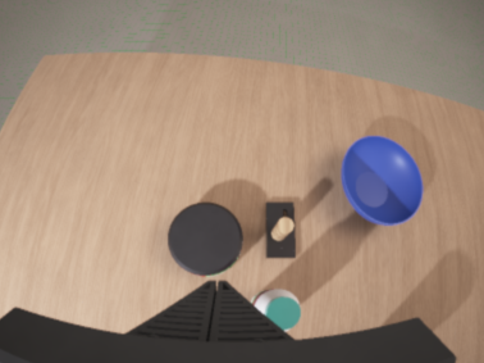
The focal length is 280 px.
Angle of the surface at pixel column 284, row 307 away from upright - 90 deg
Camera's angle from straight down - 23 deg
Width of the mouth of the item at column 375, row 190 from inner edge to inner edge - 123 millimetres
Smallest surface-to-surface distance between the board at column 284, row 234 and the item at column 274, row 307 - 38 millimetres
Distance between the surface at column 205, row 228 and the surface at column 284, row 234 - 87 millimetres
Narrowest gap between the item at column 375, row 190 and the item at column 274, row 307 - 129 millimetres
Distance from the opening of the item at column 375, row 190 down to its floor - 41 millimetres
